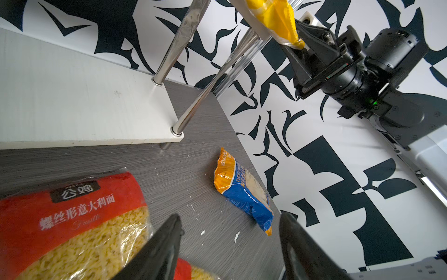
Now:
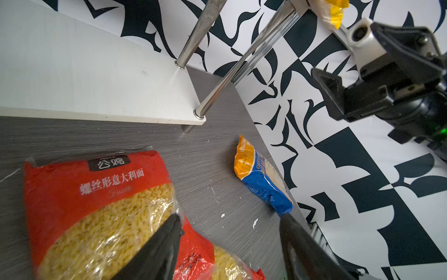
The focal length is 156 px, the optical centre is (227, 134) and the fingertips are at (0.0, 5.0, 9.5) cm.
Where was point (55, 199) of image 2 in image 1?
[9, 238]
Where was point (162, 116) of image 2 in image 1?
[137, 137]
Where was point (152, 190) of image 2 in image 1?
[123, 216]
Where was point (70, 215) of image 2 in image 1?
[27, 254]
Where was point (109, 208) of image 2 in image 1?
[74, 241]
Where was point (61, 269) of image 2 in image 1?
out of view
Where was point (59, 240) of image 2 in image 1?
out of view
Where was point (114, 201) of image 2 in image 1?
[80, 232]
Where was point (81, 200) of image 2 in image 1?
[41, 236]
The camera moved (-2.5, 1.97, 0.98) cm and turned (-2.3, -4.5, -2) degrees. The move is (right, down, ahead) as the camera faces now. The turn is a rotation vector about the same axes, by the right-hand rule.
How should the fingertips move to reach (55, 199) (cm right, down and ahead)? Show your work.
Same point in image 1: (9, 238)
Lens distortion: small, but non-square pixels can throw off triangulation
Estimated depth ≈ 17.7 cm
Right of the camera ≈ -19.6 cm
Down from the camera ≈ 6.8 cm
From the fingertips = (right, down, depth) − fingertips = (-19.6, 6.8, 17.7) − (0.0, 5.0, 9.5) = (-19.6, 1.8, 8.2) cm
Between the fingers? no
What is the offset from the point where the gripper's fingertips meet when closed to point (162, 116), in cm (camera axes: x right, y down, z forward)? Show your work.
Same point in image 1: (137, 137)
Lens distortion: small, but non-square pixels can throw off triangulation
Estimated depth ≈ 31.4 cm
Right of the camera ≈ -13.0 cm
Down from the camera ≈ -3.4 cm
From the fingertips = (right, down, depth) − fingertips = (-13.0, -3.4, 31.4) − (0.0, 5.0, 9.5) = (-13.0, -8.4, 21.9) cm
Between the fingers? no
